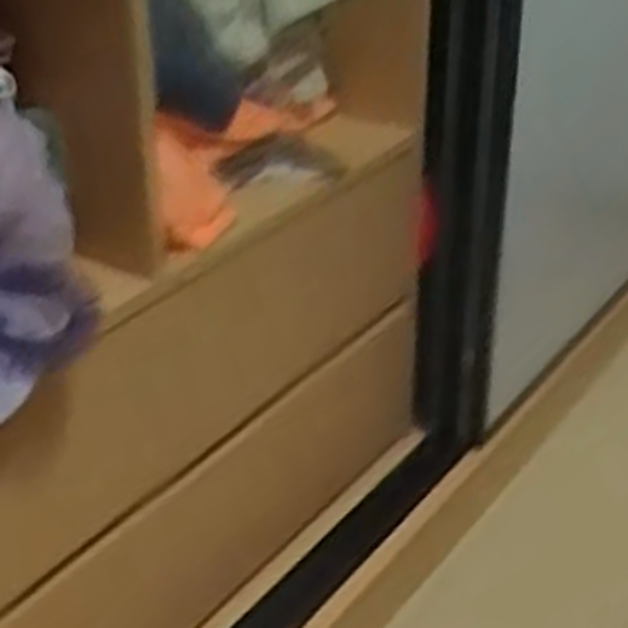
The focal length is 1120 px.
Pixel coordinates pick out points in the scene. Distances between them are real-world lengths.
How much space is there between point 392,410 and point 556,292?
0.340 metres

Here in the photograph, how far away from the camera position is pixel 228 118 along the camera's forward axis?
43.30 inches

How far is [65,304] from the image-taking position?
0.785 meters

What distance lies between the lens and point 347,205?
1.175 metres

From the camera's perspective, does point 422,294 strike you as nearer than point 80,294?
No

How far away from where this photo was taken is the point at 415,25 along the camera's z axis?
119.5 cm

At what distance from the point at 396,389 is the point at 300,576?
27.2cm

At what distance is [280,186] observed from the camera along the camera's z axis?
3.694 ft

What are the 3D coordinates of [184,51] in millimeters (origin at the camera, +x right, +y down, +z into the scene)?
(-121, -246, 1044)

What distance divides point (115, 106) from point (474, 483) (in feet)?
2.120

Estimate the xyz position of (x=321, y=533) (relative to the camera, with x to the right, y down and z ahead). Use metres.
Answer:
(0.009, 0.246, 1.247)

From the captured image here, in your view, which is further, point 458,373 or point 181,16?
point 458,373

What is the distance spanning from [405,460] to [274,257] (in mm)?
377

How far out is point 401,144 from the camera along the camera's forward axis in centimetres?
122.3

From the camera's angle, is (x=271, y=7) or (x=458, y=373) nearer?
(x=271, y=7)

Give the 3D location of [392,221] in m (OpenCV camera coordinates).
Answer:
(0.088, -0.103, 1.253)

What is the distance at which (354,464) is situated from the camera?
1.293m

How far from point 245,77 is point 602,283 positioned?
0.763 m

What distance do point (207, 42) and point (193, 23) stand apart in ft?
0.074

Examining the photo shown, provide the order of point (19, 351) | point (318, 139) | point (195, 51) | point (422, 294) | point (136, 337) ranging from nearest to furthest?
1. point (19, 351)
2. point (136, 337)
3. point (195, 51)
4. point (318, 139)
5. point (422, 294)

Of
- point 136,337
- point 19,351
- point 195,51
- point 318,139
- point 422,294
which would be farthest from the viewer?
point 422,294

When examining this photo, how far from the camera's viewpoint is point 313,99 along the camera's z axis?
119.0 cm

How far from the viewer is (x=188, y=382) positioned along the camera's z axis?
101.5 centimetres
